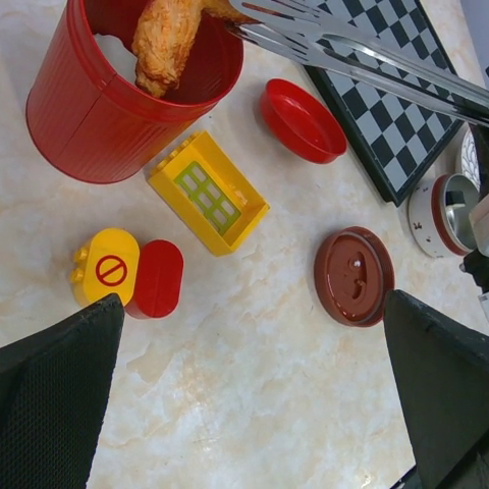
**Question:** Taking x to grow rightward, would the offset dx = x_object - x_centre for the red block at [157, 278] be negative or positive?
a. negative b. positive
**Answer:** a

**Question:** Scanning the photo from top to bottom, do you reach the red block at [157, 278] after the tall red cup?
a. yes b. no
**Answer:** a

**Question:** In the camera's view, shifting the gripper which way, left or right, would widen the sideways gap to the tall red cup?
a. right b. left
**Answer:** a

**Question:** Would cropping away the right half of this picture keep the red block at [157, 278] in view?
a. yes b. no
**Answer:** a

**Question:** Scanning this photo from top to bottom, which do you reach first, the red block at [157, 278] or the tall red cup?
a. the red block b. the tall red cup
**Answer:** b

